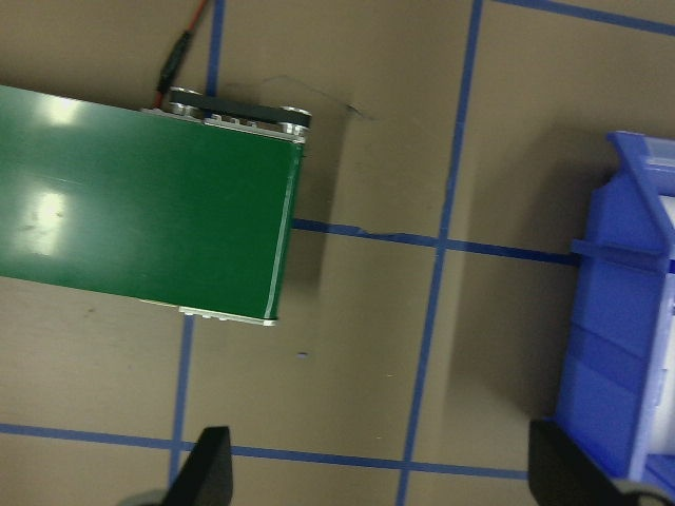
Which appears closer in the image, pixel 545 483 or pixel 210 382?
pixel 545 483

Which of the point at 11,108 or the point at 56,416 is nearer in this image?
the point at 11,108

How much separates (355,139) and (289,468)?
34.4 cm

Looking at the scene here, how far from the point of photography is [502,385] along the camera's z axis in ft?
1.69

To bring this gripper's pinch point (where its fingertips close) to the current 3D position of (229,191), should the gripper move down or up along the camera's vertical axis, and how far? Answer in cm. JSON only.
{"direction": "up", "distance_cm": 10.8}

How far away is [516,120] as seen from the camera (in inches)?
18.80

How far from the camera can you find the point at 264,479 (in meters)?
0.51

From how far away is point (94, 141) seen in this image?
1.270 ft

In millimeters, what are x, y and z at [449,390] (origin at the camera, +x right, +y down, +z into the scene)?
(111, 148, 510)

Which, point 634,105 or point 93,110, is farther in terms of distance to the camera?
point 634,105

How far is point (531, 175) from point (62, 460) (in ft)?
1.81

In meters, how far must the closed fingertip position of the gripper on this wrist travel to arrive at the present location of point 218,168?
0.29

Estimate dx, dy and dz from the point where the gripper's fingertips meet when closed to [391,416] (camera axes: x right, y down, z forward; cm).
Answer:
(3.9, 11.5, 34.9)

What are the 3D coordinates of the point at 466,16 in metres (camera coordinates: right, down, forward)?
(0.116, -0.221, 0.460)

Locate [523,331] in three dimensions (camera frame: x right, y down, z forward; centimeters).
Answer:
(18.7, 8.5, 50.8)

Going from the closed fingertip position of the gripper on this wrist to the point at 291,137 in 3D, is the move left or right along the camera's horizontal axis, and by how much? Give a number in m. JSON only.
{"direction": "left", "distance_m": 0.053}

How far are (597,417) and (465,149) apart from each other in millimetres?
278

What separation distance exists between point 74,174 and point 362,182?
9.78 inches

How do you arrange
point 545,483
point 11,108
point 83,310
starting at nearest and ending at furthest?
point 545,483
point 11,108
point 83,310

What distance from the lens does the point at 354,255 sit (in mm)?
483

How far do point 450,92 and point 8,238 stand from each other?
0.41 metres

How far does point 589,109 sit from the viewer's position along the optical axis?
482mm

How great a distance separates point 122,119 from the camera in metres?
0.39

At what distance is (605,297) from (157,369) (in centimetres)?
43.3

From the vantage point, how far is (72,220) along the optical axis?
39.4cm

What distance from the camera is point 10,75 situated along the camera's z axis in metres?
0.44

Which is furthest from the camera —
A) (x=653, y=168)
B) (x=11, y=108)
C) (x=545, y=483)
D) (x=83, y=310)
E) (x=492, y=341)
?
(x=492, y=341)
